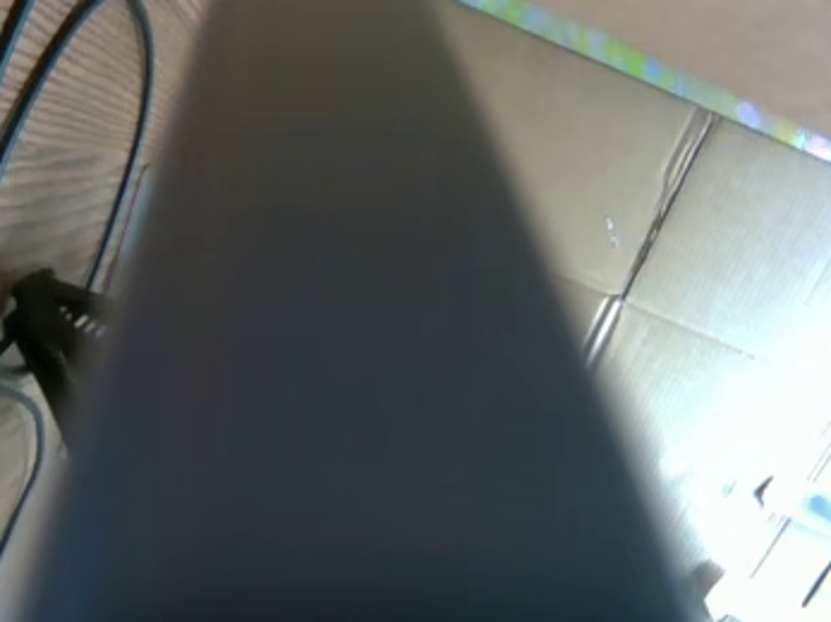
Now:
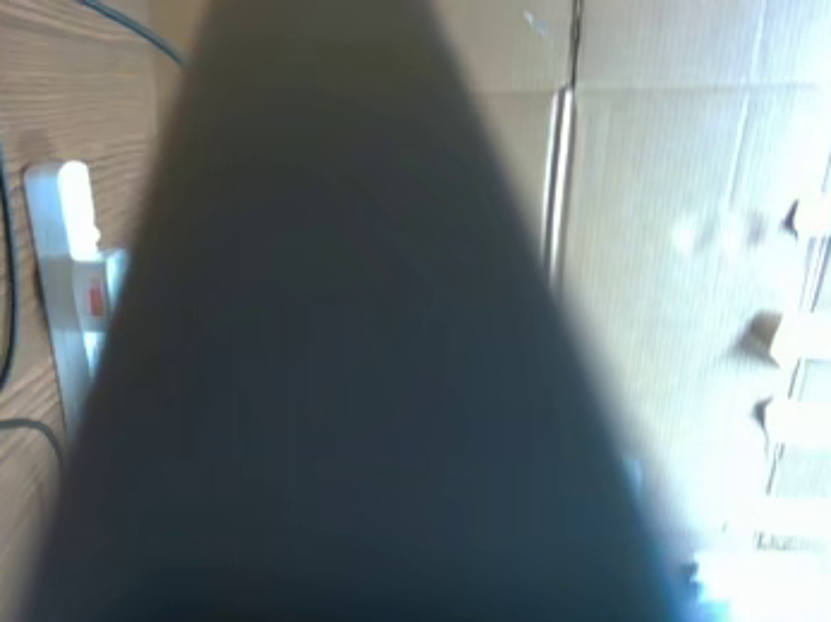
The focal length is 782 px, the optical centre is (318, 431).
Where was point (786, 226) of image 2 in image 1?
[756, 494]
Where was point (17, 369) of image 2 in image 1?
hidden
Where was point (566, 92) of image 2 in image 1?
[616, 299]
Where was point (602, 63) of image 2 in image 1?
[655, 289]
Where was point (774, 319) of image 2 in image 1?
[717, 573]
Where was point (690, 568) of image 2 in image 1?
out of view
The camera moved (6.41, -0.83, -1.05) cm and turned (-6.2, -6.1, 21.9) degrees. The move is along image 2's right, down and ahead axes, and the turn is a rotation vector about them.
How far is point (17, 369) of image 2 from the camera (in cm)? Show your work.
Match in image 1: hidden, so can't triangulate
Depth by eye ≈ 46.4 cm
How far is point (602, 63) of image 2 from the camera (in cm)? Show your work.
Match in image 1: (655, 289)
Lens distortion: small
With the camera's turn undone = (655, 289) rotated by (6.2, 6.1, -21.9) degrees = (668, 48)
Parallax in x = 668 − 602 = 66 px
Pixels from centre = 668 − 318 = 350 px
Depth = (focal length × move right − pixels from centre × move ahead) ÷ parallax = (782 × 6.41 − 350 × (-1.05)) ÷ 66 = (5012.62 − (-367.5)) ÷ 66 = 5380.12 ÷ 66 = 81.5 cm
